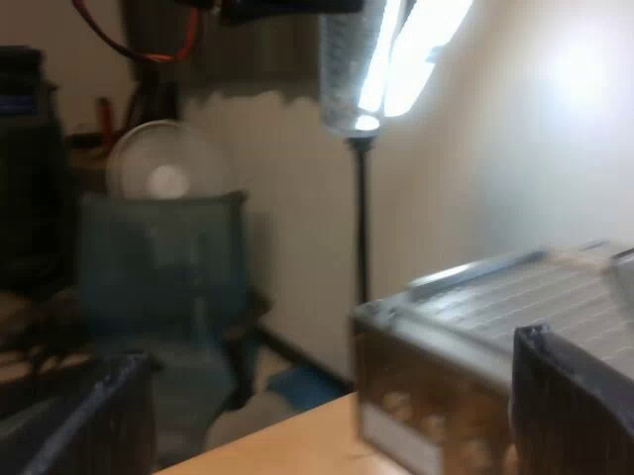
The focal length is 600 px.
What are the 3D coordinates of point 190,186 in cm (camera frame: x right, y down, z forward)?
(-41.9, -19.2, 188.0)

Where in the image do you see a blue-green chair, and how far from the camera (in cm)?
[164, 277], 159.6 cm

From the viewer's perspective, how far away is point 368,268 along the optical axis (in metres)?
1.347

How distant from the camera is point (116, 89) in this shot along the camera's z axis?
3.277m

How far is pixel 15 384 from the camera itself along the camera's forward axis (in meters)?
1.460

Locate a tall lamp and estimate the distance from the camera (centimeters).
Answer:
(362, 148), 128.2 centimeters

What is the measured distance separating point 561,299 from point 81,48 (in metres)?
3.301

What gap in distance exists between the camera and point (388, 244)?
5.548 feet

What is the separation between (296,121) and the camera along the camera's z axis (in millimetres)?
2055

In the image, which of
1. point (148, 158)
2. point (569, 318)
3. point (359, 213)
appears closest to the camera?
point (569, 318)

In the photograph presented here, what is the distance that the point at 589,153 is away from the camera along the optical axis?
1176 millimetres

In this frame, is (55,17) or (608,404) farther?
(55,17)

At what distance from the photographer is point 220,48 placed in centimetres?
239.9

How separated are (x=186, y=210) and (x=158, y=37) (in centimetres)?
170.2

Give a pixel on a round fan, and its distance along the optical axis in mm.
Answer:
[164,167], 1841 mm

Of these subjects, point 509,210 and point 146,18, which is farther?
point 146,18

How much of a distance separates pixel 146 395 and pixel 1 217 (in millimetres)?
2088

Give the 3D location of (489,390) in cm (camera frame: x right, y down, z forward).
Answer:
(8.3, 7.2, 30.8)

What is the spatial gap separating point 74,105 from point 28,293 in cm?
145.3

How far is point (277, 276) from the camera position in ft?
7.824

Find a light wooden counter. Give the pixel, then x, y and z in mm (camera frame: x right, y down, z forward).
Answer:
[286,440], at (-52, 256, 806)
